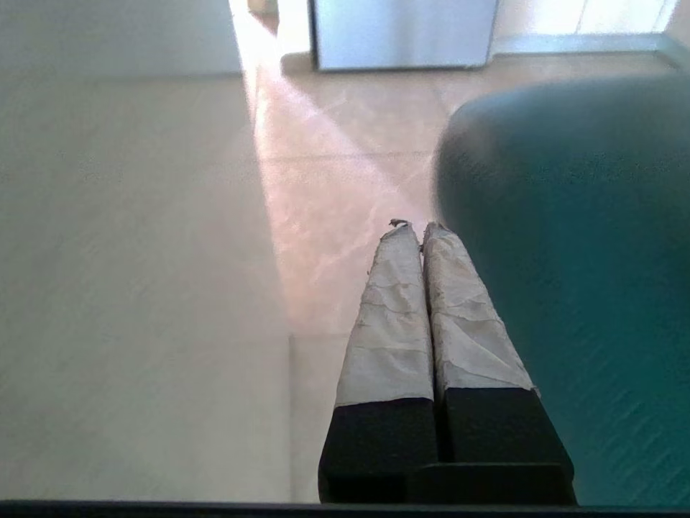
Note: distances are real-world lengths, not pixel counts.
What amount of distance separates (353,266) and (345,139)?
1.835 ft

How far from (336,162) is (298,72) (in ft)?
1.882

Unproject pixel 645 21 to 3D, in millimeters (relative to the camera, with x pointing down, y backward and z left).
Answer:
(-971, -1815, -1231)

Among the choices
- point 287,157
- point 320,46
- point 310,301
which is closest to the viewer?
point 310,301

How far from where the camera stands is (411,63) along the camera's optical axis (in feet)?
5.624

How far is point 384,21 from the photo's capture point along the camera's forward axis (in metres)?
1.611

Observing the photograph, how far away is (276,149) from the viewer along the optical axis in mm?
1427

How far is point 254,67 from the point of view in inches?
70.47

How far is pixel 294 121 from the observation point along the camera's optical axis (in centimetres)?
154.1

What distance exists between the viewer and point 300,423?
79.4 centimetres

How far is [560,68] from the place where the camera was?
1.785 m

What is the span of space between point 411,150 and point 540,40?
0.886 m

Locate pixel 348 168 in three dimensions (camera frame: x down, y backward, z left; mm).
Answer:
(-260, -1356, -14)

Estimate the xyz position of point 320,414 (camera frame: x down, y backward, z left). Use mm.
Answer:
(267, -802, 39)

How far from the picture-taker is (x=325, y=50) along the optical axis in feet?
5.448

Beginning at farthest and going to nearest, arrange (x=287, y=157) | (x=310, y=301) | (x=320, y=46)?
(x=320, y=46) > (x=287, y=157) > (x=310, y=301)

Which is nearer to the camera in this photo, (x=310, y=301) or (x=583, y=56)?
(x=310, y=301)

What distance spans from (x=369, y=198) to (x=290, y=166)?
0.267 m

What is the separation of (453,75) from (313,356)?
1.311 metres

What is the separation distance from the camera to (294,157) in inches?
54.71

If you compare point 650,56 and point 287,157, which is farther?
point 650,56

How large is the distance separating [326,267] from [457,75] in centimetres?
109.2
